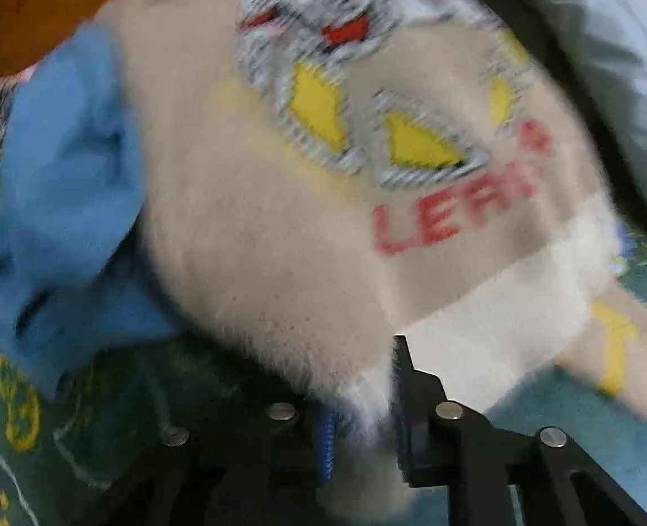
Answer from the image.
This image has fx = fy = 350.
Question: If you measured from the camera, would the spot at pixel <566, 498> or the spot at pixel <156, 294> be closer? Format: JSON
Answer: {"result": "spot at pixel <566, 498>"}

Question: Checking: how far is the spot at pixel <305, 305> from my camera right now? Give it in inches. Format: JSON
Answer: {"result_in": 4.1}

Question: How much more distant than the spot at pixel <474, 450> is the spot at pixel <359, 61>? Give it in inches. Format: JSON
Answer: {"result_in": 3.4}

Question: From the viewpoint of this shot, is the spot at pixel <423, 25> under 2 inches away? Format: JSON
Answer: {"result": false}

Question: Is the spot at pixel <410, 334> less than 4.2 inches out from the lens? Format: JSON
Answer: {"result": false}

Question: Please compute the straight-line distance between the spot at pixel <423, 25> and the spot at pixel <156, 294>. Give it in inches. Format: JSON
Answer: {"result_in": 7.1}

